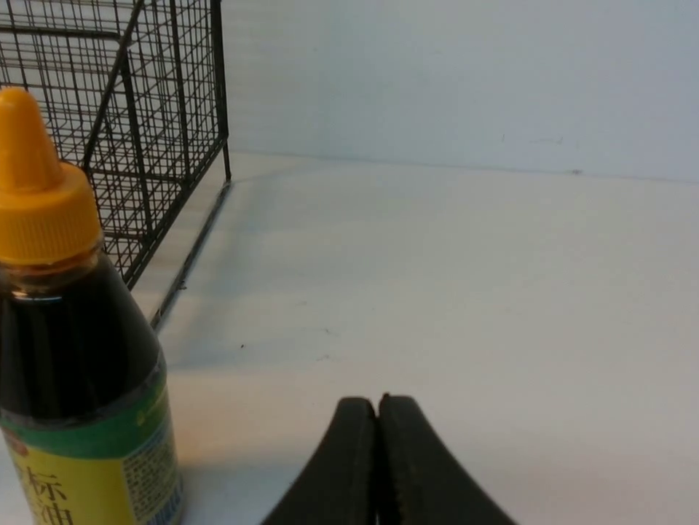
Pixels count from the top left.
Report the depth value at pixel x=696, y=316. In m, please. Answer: Approximately 0.397 m
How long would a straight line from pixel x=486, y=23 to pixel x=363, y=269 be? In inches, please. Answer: Approximately 8.1 in
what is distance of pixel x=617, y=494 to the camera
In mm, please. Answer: Approximately 295 mm
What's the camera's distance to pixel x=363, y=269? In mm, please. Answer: Approximately 429 mm
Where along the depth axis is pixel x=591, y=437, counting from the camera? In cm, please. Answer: Approximately 32.2 cm
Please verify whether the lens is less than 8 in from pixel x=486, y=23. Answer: No
